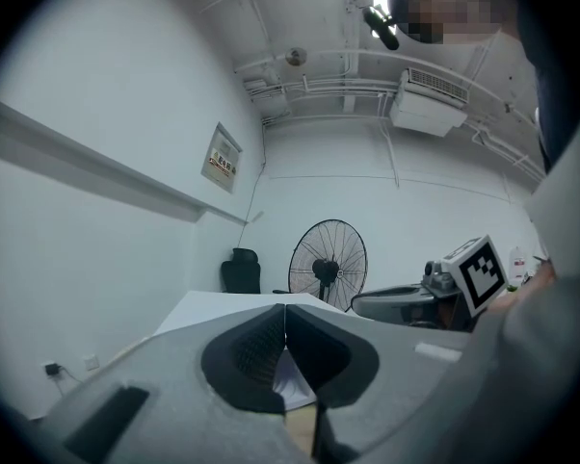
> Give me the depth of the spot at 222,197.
1.25 meters
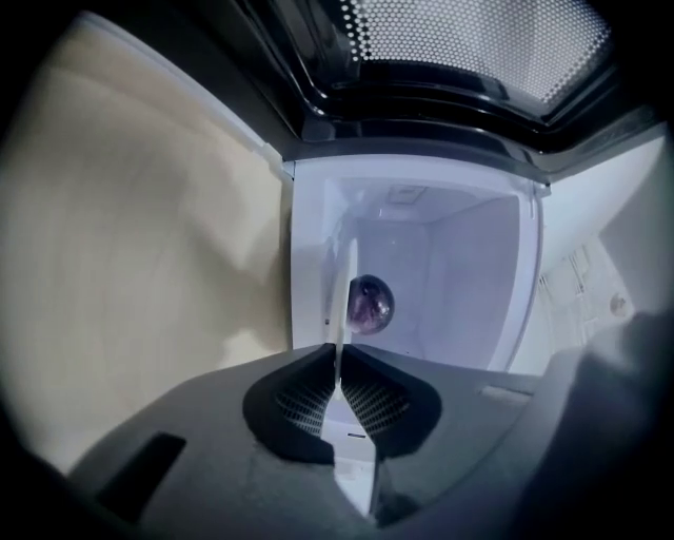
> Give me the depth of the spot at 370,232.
0.38 meters
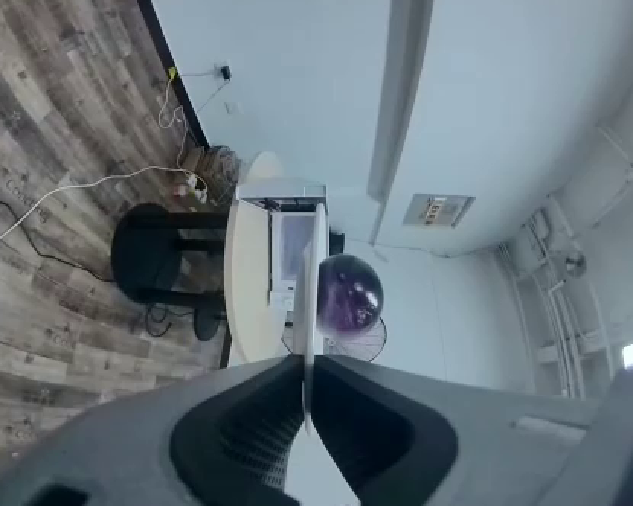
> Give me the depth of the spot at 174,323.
1.36 meters
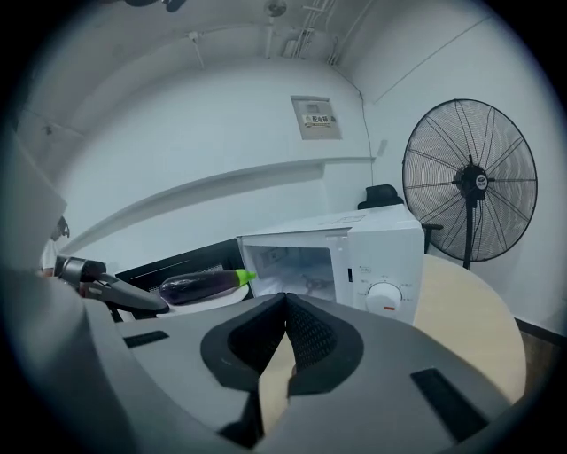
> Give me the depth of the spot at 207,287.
0.18 meters
